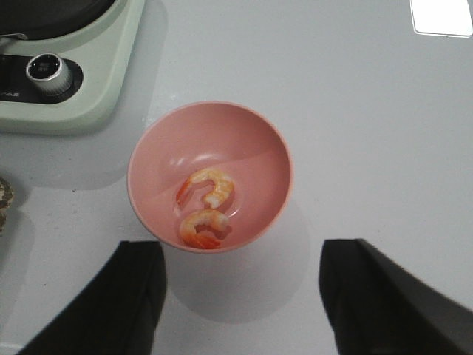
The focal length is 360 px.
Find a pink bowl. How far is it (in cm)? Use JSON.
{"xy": [224, 136], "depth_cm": 34.5}
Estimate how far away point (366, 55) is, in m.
0.424
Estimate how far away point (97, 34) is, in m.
0.361
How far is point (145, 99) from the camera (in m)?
0.401
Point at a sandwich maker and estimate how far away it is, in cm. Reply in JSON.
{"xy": [66, 48], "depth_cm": 35.4}
